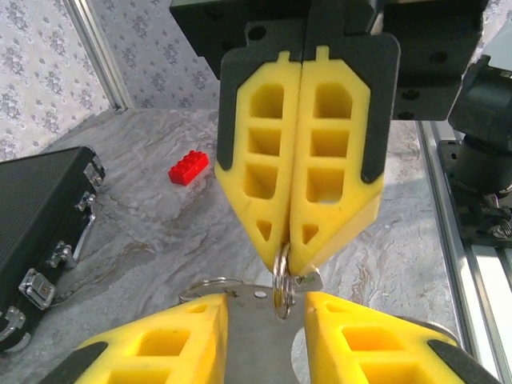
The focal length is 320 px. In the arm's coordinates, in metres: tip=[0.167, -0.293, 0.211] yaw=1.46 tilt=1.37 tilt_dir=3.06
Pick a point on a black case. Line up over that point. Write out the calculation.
Black case: pixel (46, 188)
Where the gripper would land: below the picture
Offset right in the picture ≈ -0.297 m
Offset up in the picture ≈ 0.268 m
Picture right, in the arm's axes = (cos(yaw), sin(yaw)) = (cos(1.46), sin(1.46)) = (0.111, 0.994)
Picture up, in the arm's axes = (-sin(yaw), cos(yaw)) = (-0.994, 0.111)
Move = offset right · picture right + offset up · picture up = -0.297 · (0.111, 0.994) + 0.268 · (-0.994, 0.111) = (-0.299, -0.265) m
Target = tip + move = (0.167, -0.293) + (-0.299, -0.265) = (-0.132, -0.558) m
Length of the move = √((-0.299)² + (-0.265)²) = 0.400 m
Lined up before moving (within 0.02 m)? 0.400 ≥ 0.02, so no
